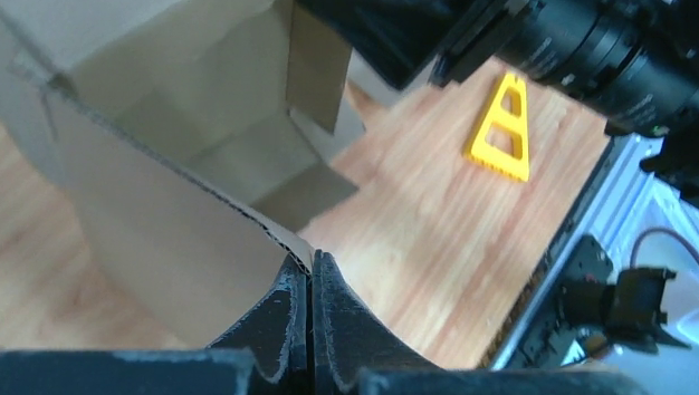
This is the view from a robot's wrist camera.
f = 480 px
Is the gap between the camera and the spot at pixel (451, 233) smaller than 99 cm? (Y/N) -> Y
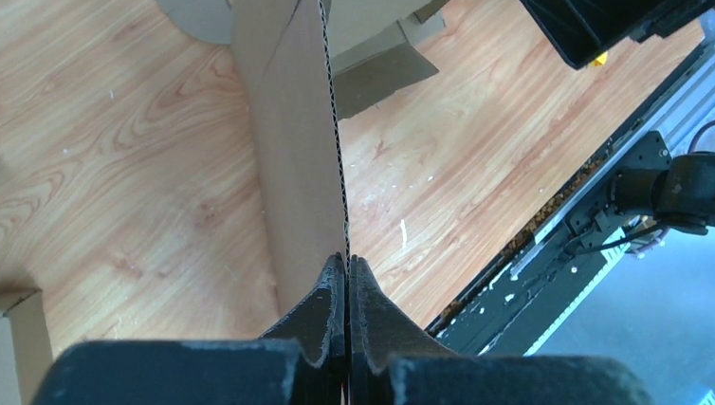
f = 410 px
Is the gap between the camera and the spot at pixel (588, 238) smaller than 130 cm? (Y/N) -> Y
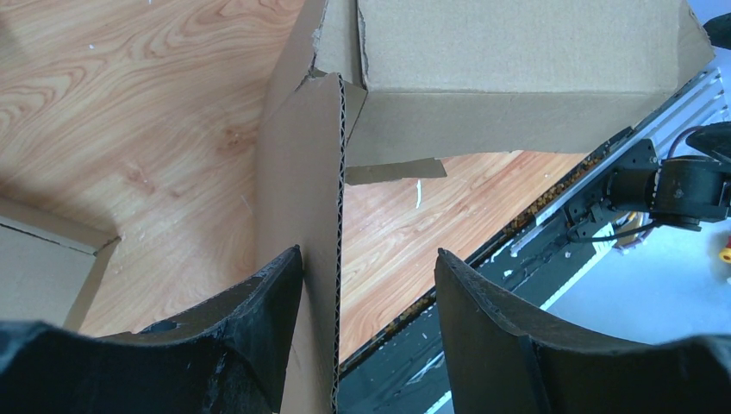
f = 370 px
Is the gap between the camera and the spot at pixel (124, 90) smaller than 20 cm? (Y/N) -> N
